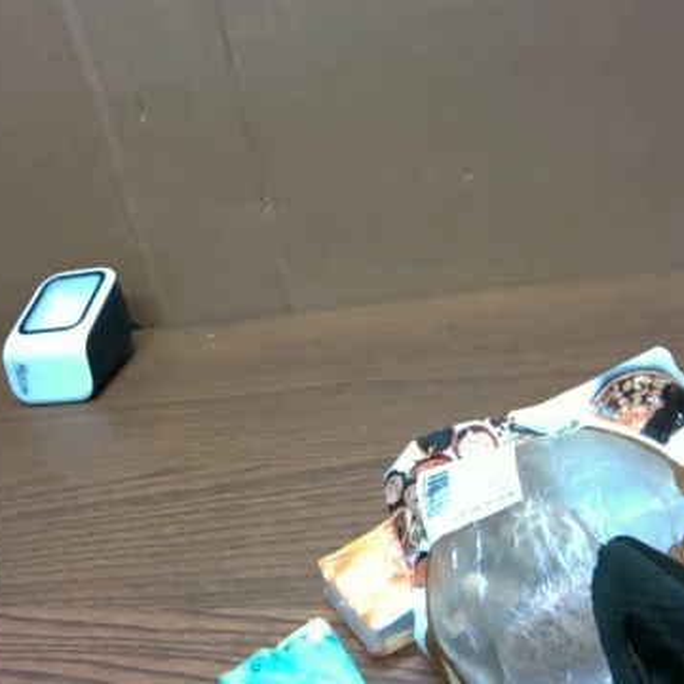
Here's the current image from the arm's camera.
Tell me the sideways offset of the white barcode label relative to the end effector. (Unit: inches) Digits only. Count right as positive. -> 2.8
Along the gripper's forward direction, how far do the fingertips have left to the white barcode label (inches)? Digits only. -> 5.5
